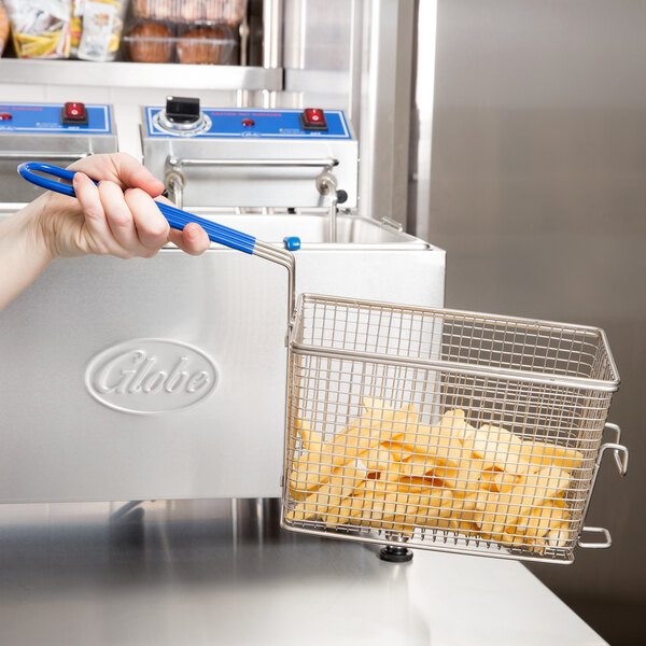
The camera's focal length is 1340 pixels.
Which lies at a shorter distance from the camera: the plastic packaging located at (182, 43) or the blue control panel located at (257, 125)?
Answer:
the blue control panel
